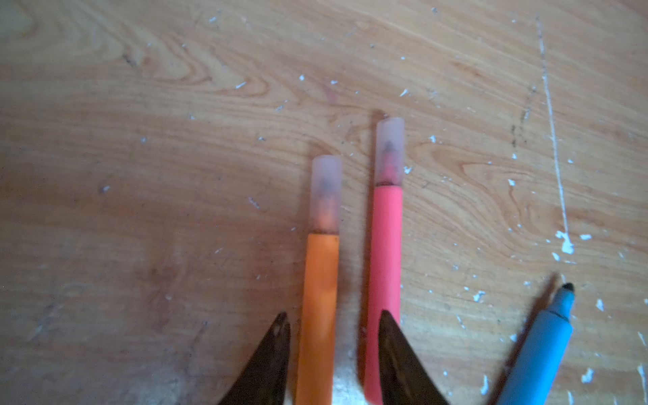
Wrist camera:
Query: Horizontally speaking, is the blue pen at (540, 353) between the cloudy cap at (326, 193) and the left edge of the image?
Result: No
Query: Which way would a fan aimed from the pink-red pen at (383, 280) at the blue pen at (540, 353) push the air, left or right as seen by the camera?
Result: Right
Query: Trimming the image upward from its lower edge, which of the blue pen at (540, 353) or the cloudy cap at (326, 193) is the first to be trimmed off?
Result: The blue pen
